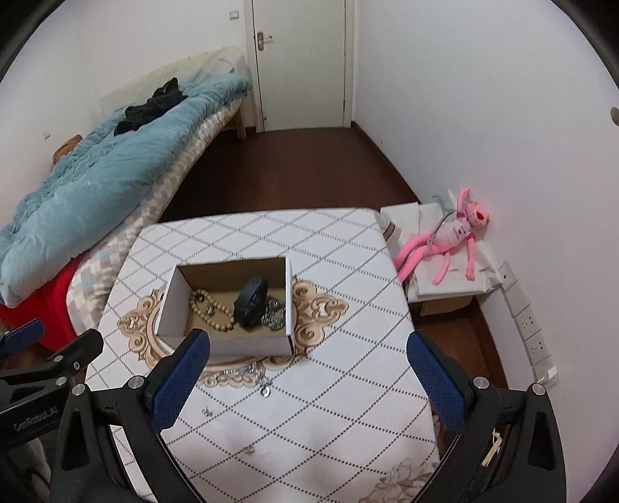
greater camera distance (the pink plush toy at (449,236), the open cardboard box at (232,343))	pink plush toy
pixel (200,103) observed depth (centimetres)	99
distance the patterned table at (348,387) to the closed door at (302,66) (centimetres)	232
